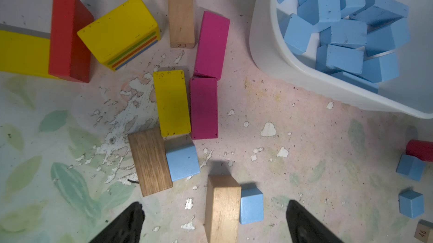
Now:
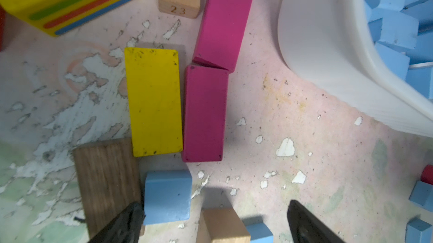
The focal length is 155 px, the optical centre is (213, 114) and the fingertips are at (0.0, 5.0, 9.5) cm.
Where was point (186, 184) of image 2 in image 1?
[193, 151]
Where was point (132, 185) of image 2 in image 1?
[162, 154]
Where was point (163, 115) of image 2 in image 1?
[177, 110]
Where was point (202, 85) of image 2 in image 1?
[200, 89]
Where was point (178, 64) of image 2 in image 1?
[184, 78]
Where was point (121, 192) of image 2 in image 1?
[156, 159]
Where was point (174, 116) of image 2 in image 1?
[184, 110]
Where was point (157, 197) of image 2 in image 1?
[176, 161]
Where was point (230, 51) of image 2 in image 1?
[216, 65]
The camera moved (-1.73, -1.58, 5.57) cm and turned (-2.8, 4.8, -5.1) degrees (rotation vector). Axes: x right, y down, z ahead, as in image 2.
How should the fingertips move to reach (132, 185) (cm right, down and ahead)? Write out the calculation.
In image 1: (162, 154)
Lens distortion: small
Without the rotation = (162, 154) rotated by (2.8, -4.8, 5.1) degrees = (145, 142)
Shift in y = 142 - 185 = -43 px
Pixels from centre = 142 - 114 = 28 px
Depth = (focal length * move down - pixels from centre * move ahead) / shift = (155 * (-1.58) - 28 * 5.57) / (-43) = (-244.9 - 155.96) / (-43) = -400.86 / (-43) = 9.3 cm
Right of the camera: about -4.9 cm
Down from the camera: about 4.0 cm
Offset = (right, down, depth) - fingertips = (-4.9, 4.0, 9.3) - (0.0, 5.0, 9.5) = (-4.9, -1.0, -0.2) cm
Between the fingers? maybe
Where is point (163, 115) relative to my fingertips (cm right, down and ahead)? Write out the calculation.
In image 1: (177, 110)
Lens distortion: small
Without the rotation = (177, 110) rotated by (2.8, -4.8, 5.1) degrees = (164, 98)
Shift in y = 98 - 115 = -17 px
Pixels from centre = 98 - 114 = -16 px
Depth = (focal length * move down - pixels from centre * move ahead) / shift = (155 * (-1.58) - (-16) * 5.57) / (-17) = (-244.9 - (-89.12)) / (-17) = -155.78 / (-17) = 9.2 cm
Right of the camera = (x - centre x) * depth / focal length = (163 - 213) * 9.2 / 155 = -3.0 cm
Down from the camera = (y - centre y) * depth / focal length = (115 - 114) * 9.2 / 155 = 0.1 cm
Offset = (right, down, depth) - fingertips = (-3.0, 0.1, 9.2) - (0.0, 5.0, 9.5) = (-3.0, -4.9, -0.3) cm
Between the fingers? no
